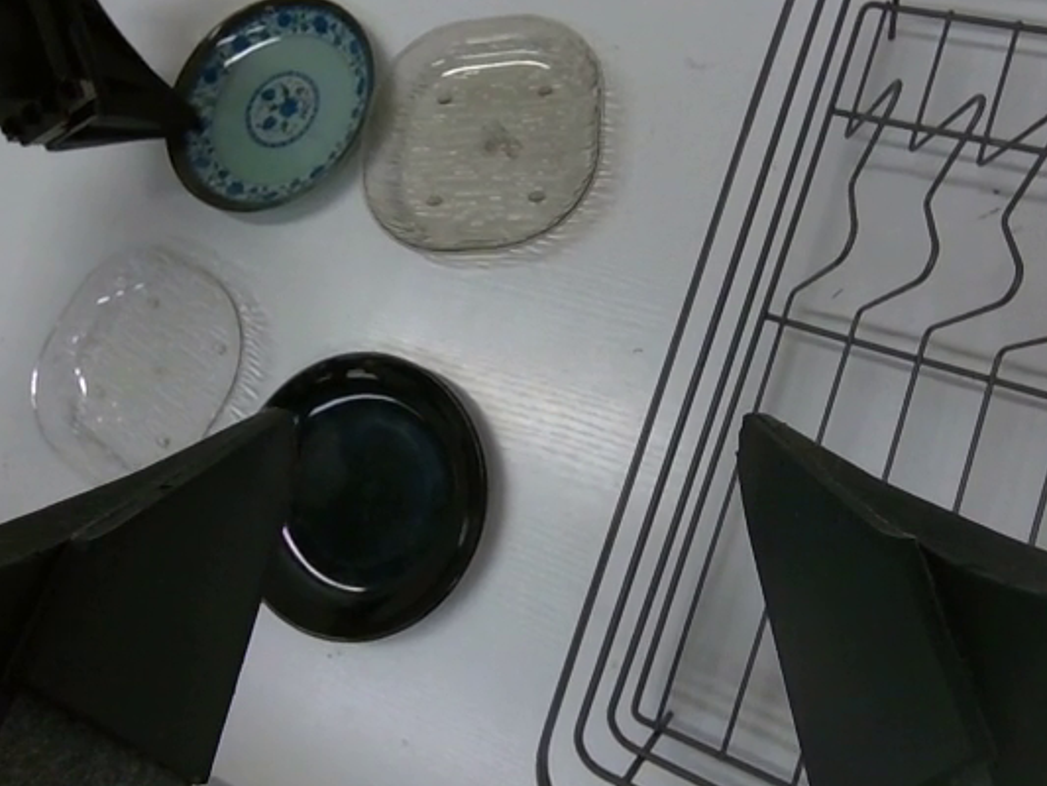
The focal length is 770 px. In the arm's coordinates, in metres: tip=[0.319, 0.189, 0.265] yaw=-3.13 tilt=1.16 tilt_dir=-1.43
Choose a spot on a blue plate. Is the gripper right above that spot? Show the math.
Blue plate: at (279, 79)
Going straight down, the gripper lands at: (679, 498)
Offset right in the picture ≈ -0.244 m
Offset up in the picture ≈ 0.269 m
Picture right, in the arm's axes = (cos(yaw), sin(yaw)) = (cos(-3.13), sin(-3.13)) = (-1.000, -0.012)
Picture up, in the arm's axes = (-sin(yaw), cos(yaw)) = (0.012, -1.000)
Move = offset right × picture right + offset up × picture up = -0.244 × (-1.000, -0.012) + 0.269 × (0.012, -1.000) = (0.247, -0.266) m
Goal = tip + move = (0.319, 0.189) + (0.247, -0.266) = (0.566, -0.077) m
Distance to move = √(0.247² + (-0.266)²) = 0.363 m
Lined up (within 0.02 m)? 0.363 ≥ 0.02, so no
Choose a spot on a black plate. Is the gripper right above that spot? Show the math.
Black plate: at (380, 537)
Going straight down, the gripper lands at: (679, 498)
Offset right in the picture ≈ -0.158 m
Offset up in the picture ≈ -0.019 m
Picture right, in the arm's axes = (cos(yaw), sin(yaw)) = (cos(-3.13), sin(-3.13)) = (-1.000, -0.012)
Picture up, in the arm's axes = (-sin(yaw), cos(yaw)) = (0.012, -1.000)
Move = offset right × picture right + offset up × picture up = -0.158 × (-1.000, -0.012) + (-0.019) × (0.012, -1.000) = (0.158, 0.021) m
Goal = tip + move = (0.319, 0.189) + (0.158, 0.021) = (0.477, 0.210) m
Distance to move = √(0.158² + 0.021²) = 0.159 m
Lined up (within 0.02 m)? 0.159 ≥ 0.02, so no
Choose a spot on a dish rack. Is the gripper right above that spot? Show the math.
Dish rack: at (922, 287)
Going straight down, the gripper lands at: (679, 498)
Offset right in the picture ≈ 0.120 m
Offset up in the picture ≈ 0.096 m
Picture right, in the arm's axes = (cos(yaw), sin(yaw)) = (cos(-3.13), sin(-3.13)) = (-1.000, -0.012)
Picture up, in the arm's axes = (-sin(yaw), cos(yaw)) = (0.012, -1.000)
Move = offset right × picture right + offset up × picture up = 0.120 × (-1.000, -0.012) + 0.096 × (0.012, -1.000) = (-0.119, -0.097) m
Goal = tip + move = (0.319, 0.189) + (-0.119, -0.097) = (0.200, 0.092) m
Distance to move = √((-0.119)² + (-0.097)²) = 0.154 m
Lined up (within 0.02 m)? 0.154 ≥ 0.02, so no
